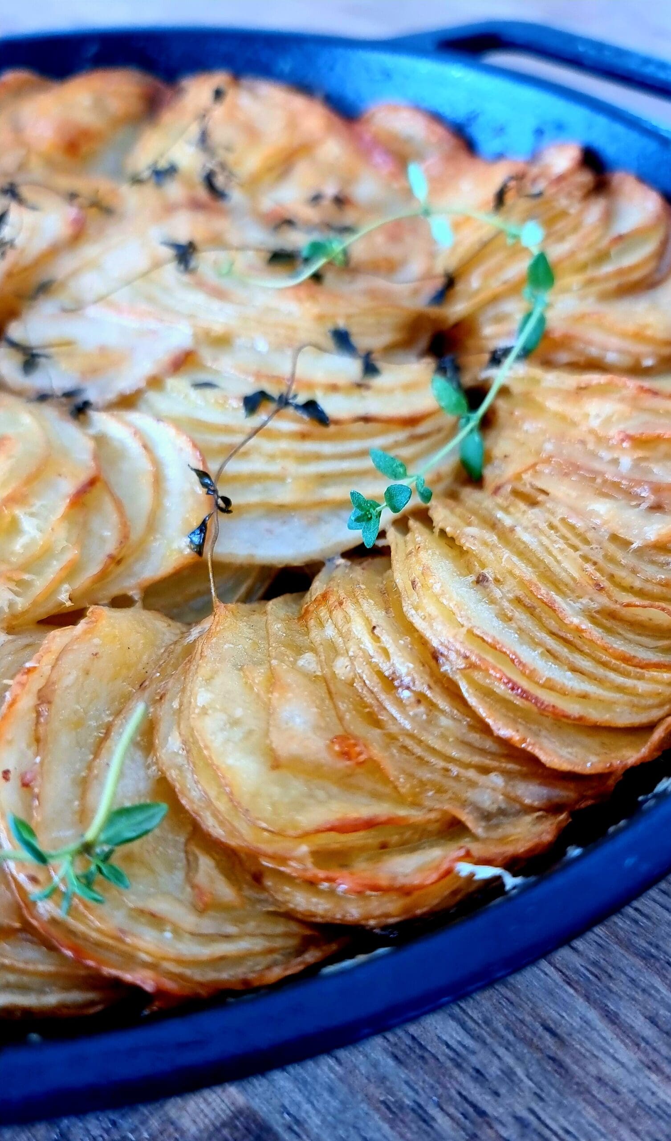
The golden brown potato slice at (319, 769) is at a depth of 8 inches.
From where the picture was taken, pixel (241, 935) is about 7 inches away.
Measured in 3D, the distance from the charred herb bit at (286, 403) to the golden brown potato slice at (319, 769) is 3 inches.
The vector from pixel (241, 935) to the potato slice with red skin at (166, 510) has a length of 3 inches.
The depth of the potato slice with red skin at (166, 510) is 9 inches.
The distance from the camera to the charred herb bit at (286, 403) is 9 inches.
